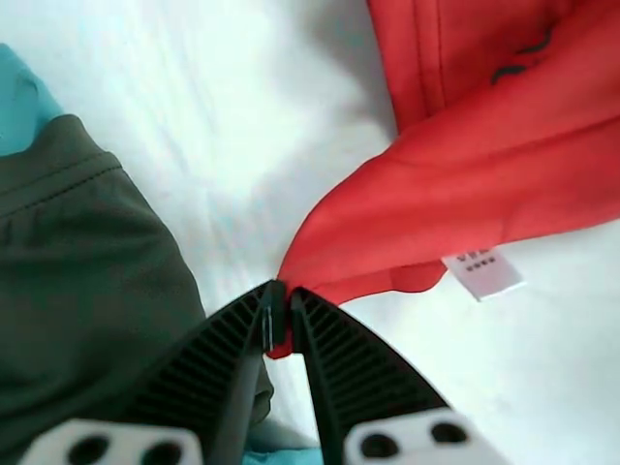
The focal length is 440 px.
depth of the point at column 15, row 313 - 14.9cm.
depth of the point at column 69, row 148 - 16.0cm.
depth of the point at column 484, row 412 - 17.8cm.
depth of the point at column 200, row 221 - 17.4cm.
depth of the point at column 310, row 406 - 18.5cm.
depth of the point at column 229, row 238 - 17.4cm.
